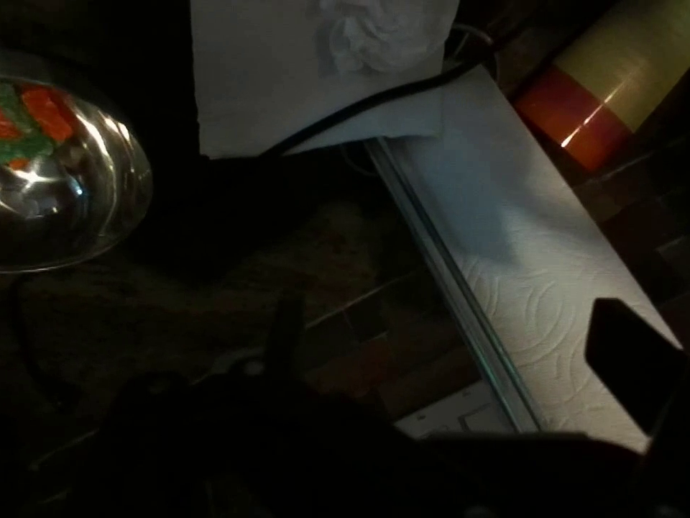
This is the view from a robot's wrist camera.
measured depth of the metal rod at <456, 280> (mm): 257
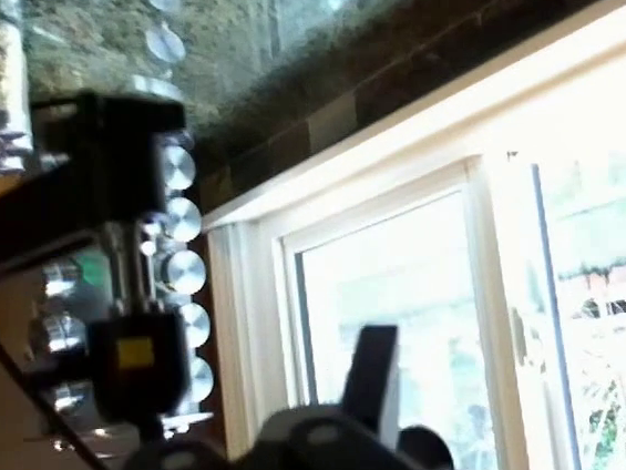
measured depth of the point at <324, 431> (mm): 116
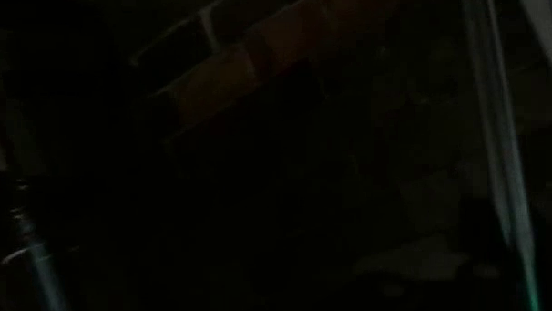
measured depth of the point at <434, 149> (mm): 546
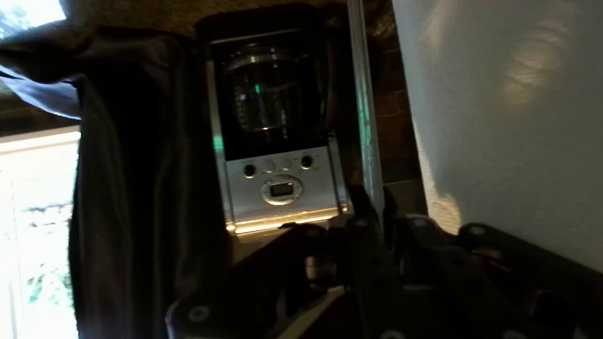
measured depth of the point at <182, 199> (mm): 625
